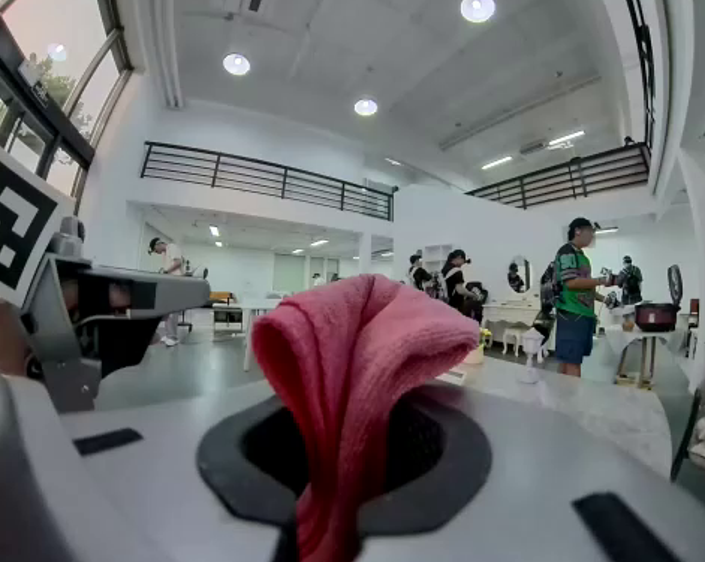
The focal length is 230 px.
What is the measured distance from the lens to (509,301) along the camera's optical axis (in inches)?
133.22

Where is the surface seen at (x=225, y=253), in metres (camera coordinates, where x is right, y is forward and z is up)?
(-3.724, 6.032, 0.761)

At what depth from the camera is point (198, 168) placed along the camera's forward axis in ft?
12.40

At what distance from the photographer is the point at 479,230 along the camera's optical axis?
3819 mm

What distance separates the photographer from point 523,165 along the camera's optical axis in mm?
4869

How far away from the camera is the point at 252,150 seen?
170.88 inches

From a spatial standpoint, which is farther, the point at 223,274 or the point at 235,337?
the point at 223,274

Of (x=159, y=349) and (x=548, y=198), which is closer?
(x=159, y=349)

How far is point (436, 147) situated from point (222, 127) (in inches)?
237.42

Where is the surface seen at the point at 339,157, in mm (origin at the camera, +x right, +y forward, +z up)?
(-353, 5306, 3196)

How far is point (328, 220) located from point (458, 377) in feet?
15.29

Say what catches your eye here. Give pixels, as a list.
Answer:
- pink cloth [358, 334]

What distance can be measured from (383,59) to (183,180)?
15.993ft

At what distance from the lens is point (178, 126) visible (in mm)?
3518

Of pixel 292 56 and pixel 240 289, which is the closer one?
pixel 292 56

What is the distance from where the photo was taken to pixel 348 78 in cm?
385.2

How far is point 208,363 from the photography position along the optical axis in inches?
99.66

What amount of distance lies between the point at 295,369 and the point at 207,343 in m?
4.21
